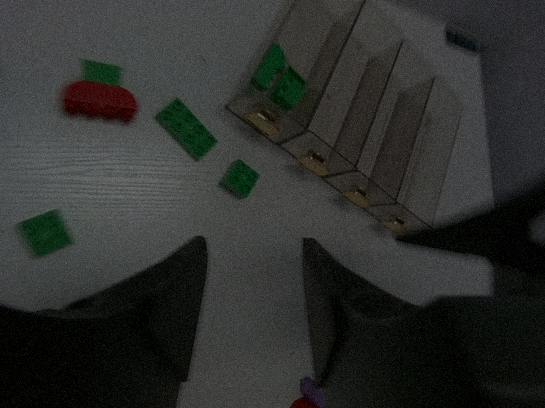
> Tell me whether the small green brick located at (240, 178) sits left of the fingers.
yes
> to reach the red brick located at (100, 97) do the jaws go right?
no
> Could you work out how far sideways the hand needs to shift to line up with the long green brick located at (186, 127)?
81 millimeters left
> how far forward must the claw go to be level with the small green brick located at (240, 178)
176 millimeters
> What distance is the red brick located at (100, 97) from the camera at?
293 millimeters
